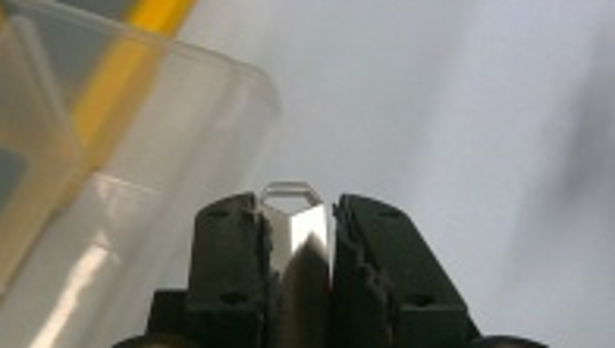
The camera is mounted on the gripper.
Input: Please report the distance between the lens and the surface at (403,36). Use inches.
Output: 12.7
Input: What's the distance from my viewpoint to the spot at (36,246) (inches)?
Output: 9.9
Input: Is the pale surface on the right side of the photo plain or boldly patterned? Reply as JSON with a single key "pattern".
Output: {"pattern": "plain"}
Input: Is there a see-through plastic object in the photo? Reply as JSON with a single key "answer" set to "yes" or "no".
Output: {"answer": "yes"}
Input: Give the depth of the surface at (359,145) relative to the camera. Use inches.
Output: 11.4
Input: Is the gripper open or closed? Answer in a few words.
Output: Partly open, with a narrow gap
